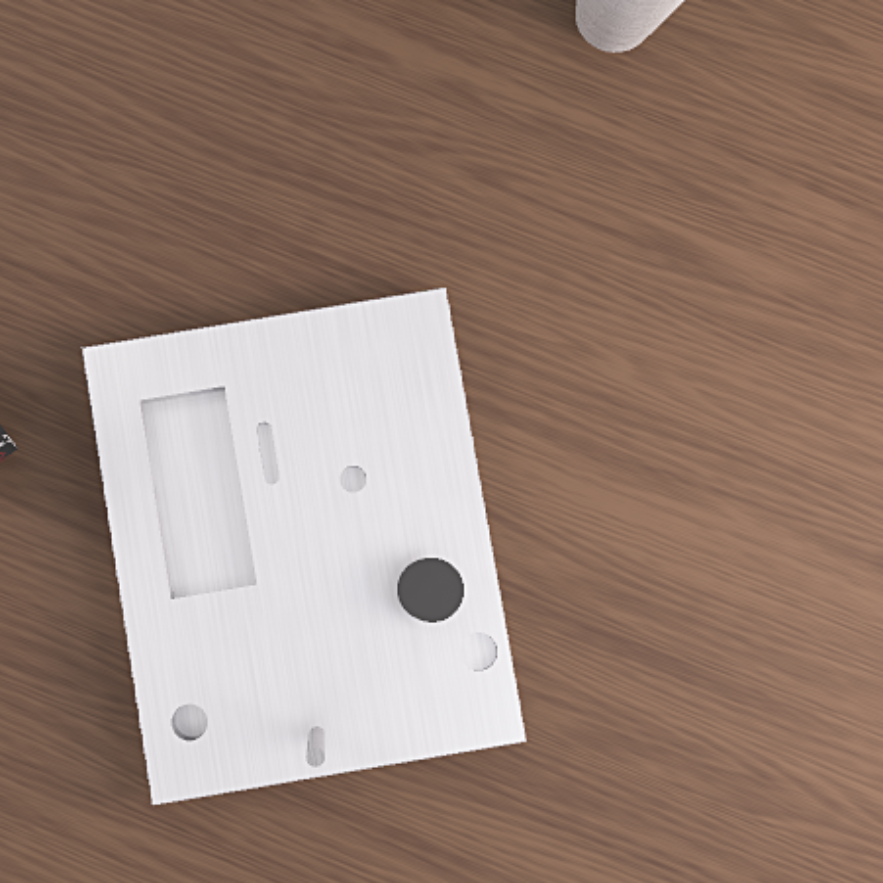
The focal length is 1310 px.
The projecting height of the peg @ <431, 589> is 0.7 in.
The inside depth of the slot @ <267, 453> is 0.2 in.
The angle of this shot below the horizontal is 82°.
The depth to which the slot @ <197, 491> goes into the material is 0.4 in.
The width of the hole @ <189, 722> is 0.6 in.
